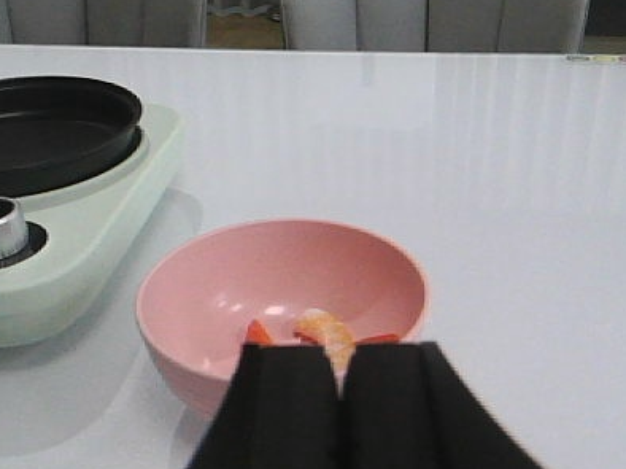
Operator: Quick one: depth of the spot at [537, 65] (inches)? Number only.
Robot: 32
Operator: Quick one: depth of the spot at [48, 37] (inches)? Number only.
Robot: 53
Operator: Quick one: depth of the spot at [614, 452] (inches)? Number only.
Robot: 14
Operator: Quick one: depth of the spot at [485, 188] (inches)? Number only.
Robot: 22
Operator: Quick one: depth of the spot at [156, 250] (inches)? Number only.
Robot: 20
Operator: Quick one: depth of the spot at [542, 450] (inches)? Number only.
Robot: 14
